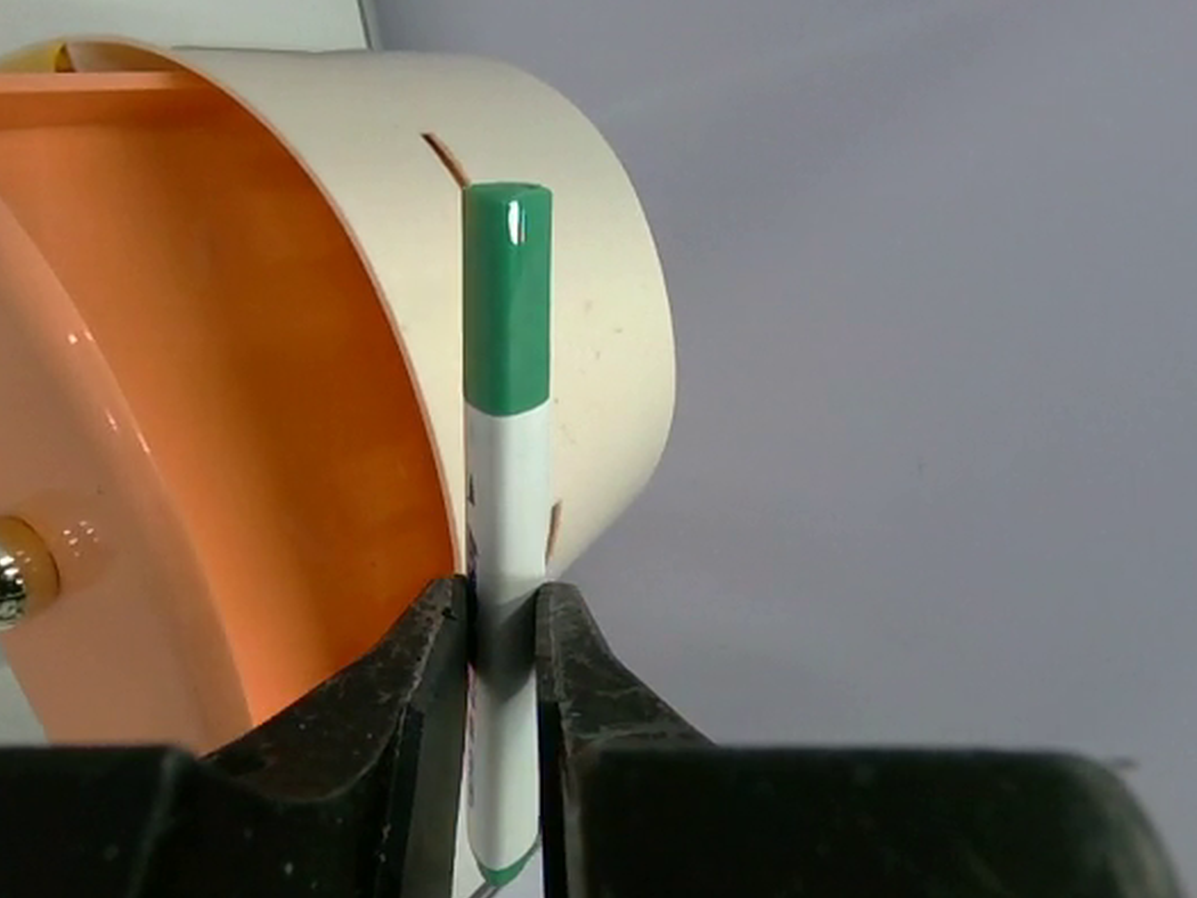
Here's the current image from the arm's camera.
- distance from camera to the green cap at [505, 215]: 11.7 centimeters
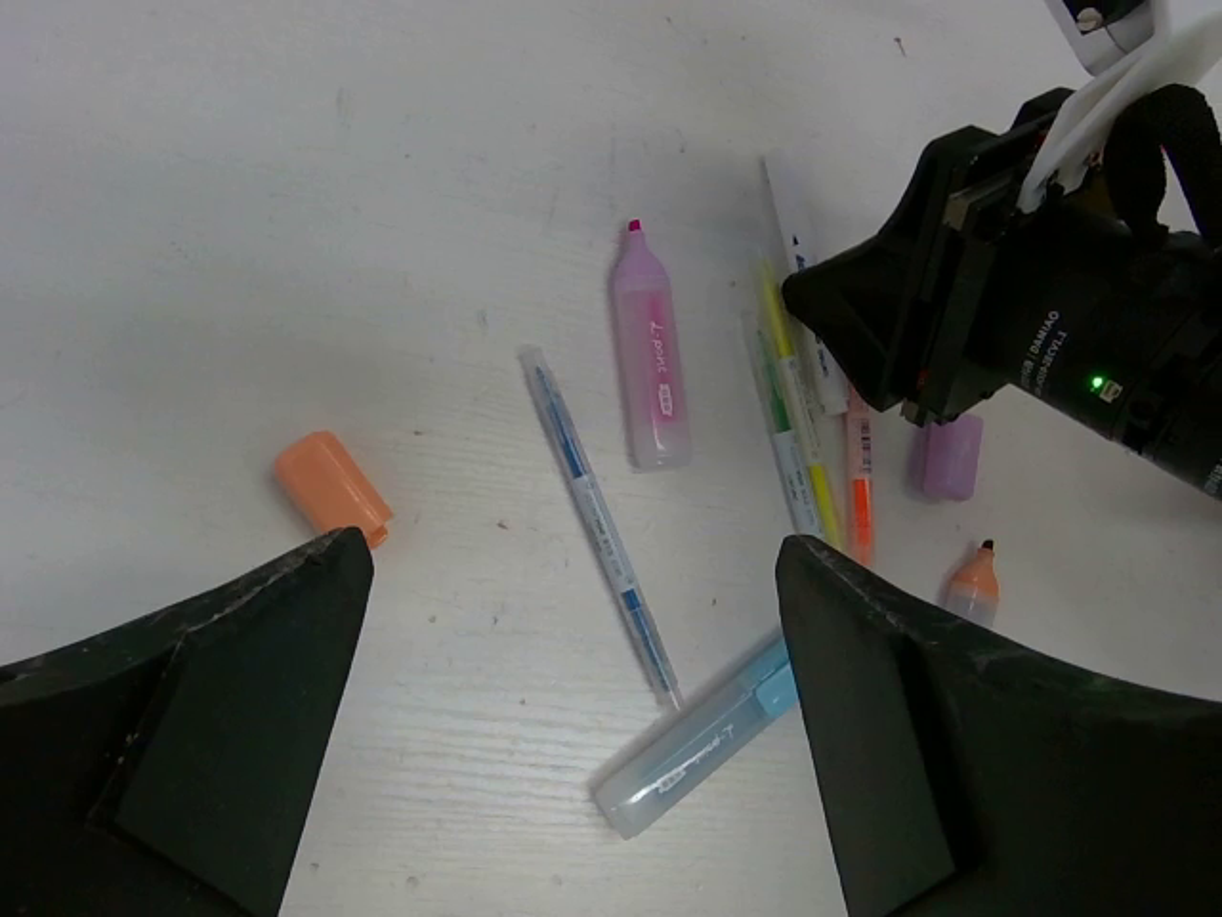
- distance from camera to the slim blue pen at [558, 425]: 29.7 centimeters
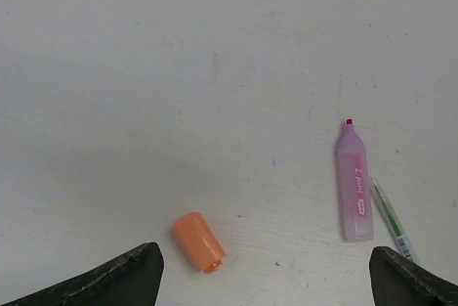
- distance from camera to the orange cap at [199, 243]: 27.4 centimeters
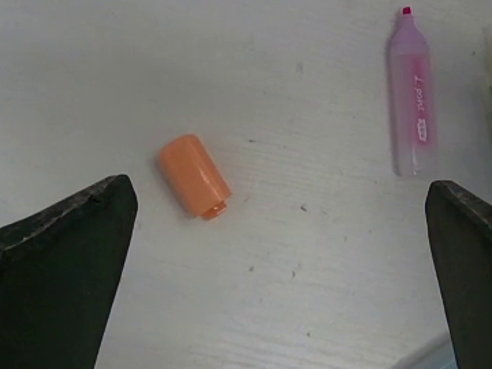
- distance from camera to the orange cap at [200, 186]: 27.5 centimeters
